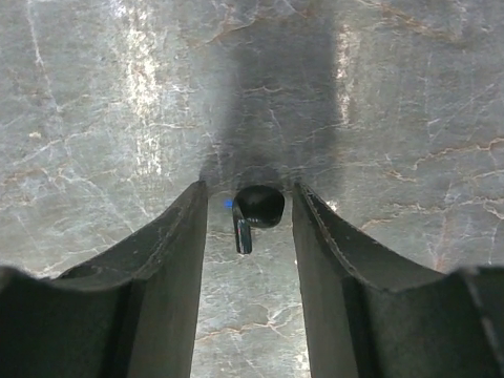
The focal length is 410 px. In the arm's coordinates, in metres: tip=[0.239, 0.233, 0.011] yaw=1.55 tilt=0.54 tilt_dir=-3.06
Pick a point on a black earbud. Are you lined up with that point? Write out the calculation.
Black earbud: pixel (258, 205)
Going straight down, the gripper lands at: (250, 192)
Gap right in the picture ~ 0.003 m
Gap up in the picture ~ -0.004 m
Picture right, in the arm's axes = (cos(yaw), sin(yaw)) = (cos(1.55), sin(1.55)) = (0.021, 1.000)
Picture up, in the arm's axes = (-sin(yaw), cos(yaw)) = (-1.000, 0.021)
Move = gap right * picture right + gap up * picture up = 0.003 * (0.021, 1.000) + (-0.004) * (-1.000, 0.021) = (0.004, 0.003) m
Goal = tip + move = (0.239, 0.233) + (0.004, 0.003) = (0.243, 0.236) m
Distance to move = sqrt(0.004**2 + 0.003**2) = 0.005 m
Lined up (within 0.02 m)? 0.005 < 0.02, so yes
